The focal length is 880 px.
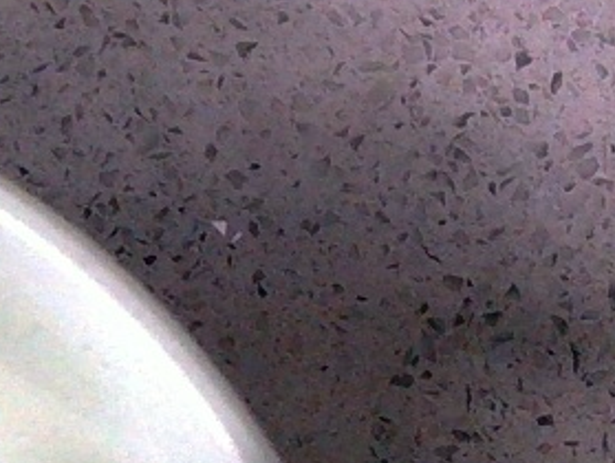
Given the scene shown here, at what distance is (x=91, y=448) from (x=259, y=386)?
0.078 ft

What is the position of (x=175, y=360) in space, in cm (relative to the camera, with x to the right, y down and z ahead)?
(-1.2, 1.2, 7.8)

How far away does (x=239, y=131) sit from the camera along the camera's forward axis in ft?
0.401

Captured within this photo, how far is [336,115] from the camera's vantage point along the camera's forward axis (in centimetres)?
12.3

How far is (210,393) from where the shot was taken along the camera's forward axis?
0.078 m

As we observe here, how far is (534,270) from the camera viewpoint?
12.2 cm

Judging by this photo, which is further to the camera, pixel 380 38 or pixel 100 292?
pixel 380 38

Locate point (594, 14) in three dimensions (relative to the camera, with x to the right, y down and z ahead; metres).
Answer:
(0.040, -0.030, 0.128)

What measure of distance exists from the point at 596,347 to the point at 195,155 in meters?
0.061

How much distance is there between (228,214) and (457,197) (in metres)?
0.032

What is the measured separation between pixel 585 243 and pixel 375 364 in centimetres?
3.4

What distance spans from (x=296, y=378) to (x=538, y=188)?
43 millimetres

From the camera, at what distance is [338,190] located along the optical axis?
0.122 meters

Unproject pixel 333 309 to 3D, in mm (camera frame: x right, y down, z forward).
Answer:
(4, 11, 120)

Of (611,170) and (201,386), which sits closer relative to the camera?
(201,386)

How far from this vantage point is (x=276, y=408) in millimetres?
117

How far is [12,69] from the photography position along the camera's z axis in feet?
0.400

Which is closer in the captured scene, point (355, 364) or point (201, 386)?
point (201, 386)

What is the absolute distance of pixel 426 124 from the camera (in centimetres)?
12.4

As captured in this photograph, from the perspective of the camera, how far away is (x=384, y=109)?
0.124 meters
